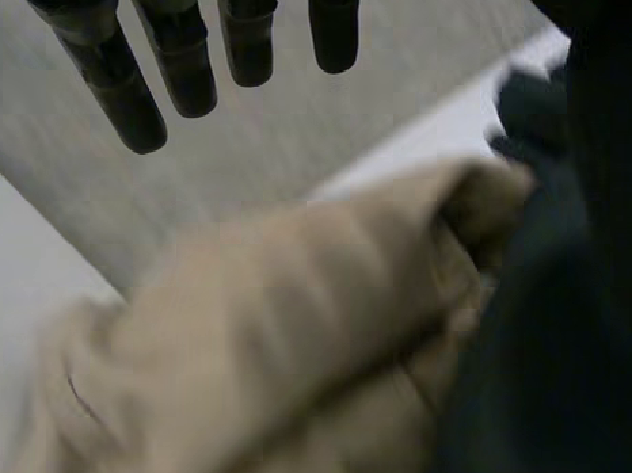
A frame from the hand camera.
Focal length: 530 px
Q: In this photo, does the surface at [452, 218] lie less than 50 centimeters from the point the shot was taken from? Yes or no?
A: yes
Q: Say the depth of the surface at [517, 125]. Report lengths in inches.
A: 11.4 inches
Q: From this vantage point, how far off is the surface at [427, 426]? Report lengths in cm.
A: 19.9 centimeters
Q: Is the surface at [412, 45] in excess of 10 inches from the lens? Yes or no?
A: yes
